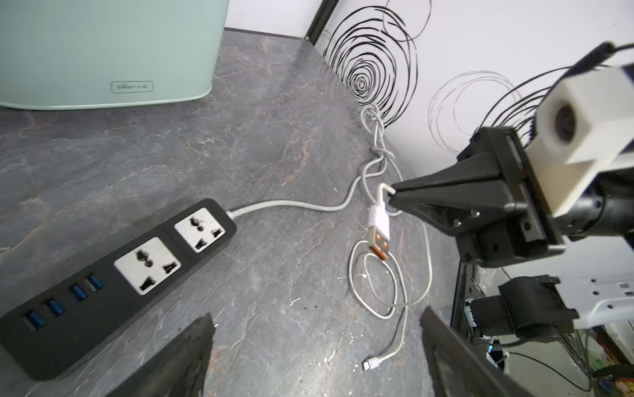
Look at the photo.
Measured left/right from the fingertips, the black power strip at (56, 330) sits 17 cm left.
Moving straight along its axis, the tool tip reaches the level of the black power strip after 3 cm.
Judging by the wrist camera, the tool tip reaches alignment with the black power strip by moving down.
